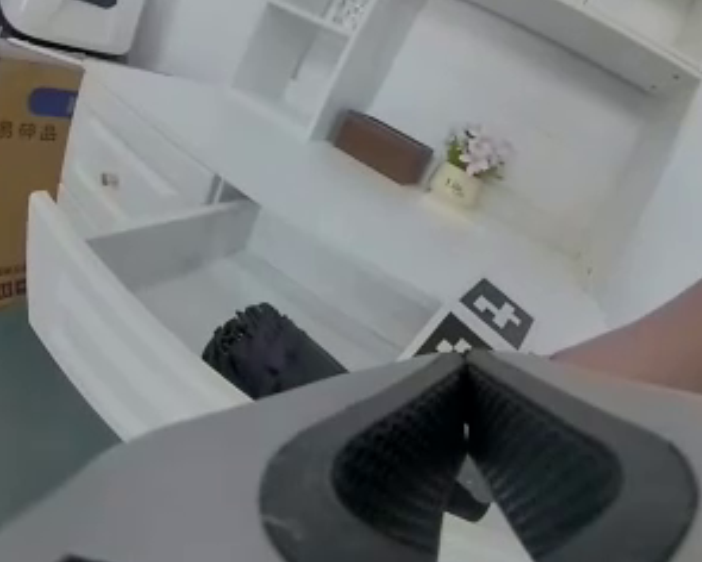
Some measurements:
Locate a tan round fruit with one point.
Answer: This photo doesn't show any tan round fruit.
